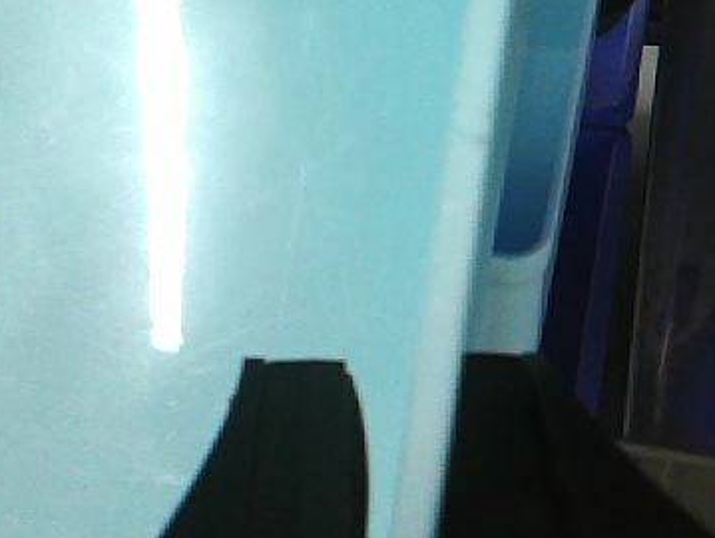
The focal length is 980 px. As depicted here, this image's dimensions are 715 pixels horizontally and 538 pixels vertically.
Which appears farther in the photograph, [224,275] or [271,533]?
[224,275]

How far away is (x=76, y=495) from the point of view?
0.201m

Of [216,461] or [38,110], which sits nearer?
[216,461]

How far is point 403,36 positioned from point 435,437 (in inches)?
5.58

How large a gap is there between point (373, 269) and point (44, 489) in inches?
3.03

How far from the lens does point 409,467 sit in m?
0.090

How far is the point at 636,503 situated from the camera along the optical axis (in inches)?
3.26

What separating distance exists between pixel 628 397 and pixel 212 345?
0.679ft

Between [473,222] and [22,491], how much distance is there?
129mm

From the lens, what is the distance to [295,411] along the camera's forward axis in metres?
0.097

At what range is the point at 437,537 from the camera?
8.5 cm

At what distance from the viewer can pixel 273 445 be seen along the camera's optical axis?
3.65 inches

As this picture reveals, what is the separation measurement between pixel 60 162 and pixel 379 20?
7.6cm

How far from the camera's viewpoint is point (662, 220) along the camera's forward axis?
411mm

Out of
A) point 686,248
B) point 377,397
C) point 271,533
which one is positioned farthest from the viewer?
point 686,248

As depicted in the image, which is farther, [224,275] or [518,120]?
[518,120]

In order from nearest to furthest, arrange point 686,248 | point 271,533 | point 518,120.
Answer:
point 271,533 < point 518,120 < point 686,248

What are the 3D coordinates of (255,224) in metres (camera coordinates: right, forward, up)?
(-0.021, 0.209, 0.010)

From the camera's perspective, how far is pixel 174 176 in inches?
8.35

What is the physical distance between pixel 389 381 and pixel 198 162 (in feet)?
0.203

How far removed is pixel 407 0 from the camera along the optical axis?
0.217 m

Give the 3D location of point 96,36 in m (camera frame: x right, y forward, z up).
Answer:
(-0.058, 0.216, 0.051)

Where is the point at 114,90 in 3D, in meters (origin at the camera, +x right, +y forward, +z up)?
(-0.053, 0.215, 0.039)
